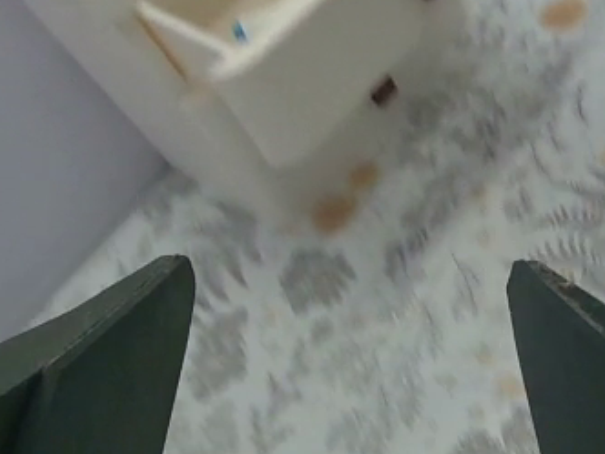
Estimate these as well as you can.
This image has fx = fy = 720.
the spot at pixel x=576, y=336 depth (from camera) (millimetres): 105
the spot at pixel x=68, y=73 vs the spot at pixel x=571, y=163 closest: spot at pixel x=571, y=163
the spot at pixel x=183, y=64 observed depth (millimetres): 439
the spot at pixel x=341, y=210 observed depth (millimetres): 575
